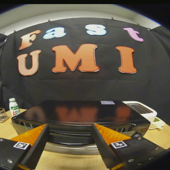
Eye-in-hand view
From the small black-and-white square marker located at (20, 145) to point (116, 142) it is 0.117 metres.
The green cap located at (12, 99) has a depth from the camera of 0.327 metres.
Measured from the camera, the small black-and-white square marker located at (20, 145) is 0.042 metres away.
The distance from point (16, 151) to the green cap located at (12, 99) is 0.481 metres.
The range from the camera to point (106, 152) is 0.067 metres.
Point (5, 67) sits 0.518 metres from the camera.
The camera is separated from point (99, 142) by 0.093 metres.
